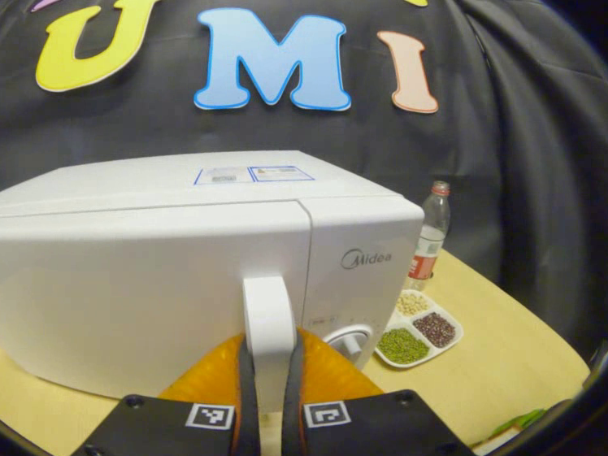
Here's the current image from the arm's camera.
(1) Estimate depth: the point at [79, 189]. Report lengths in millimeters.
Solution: 143 millimeters.
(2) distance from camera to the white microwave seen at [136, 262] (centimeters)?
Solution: 10.5 centimeters.
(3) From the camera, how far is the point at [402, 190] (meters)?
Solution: 0.650 meters.
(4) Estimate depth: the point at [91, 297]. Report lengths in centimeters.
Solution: 10.5 centimeters.
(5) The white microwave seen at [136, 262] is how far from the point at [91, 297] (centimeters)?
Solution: 4.5 centimeters.
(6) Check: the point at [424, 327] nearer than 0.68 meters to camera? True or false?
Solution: True.
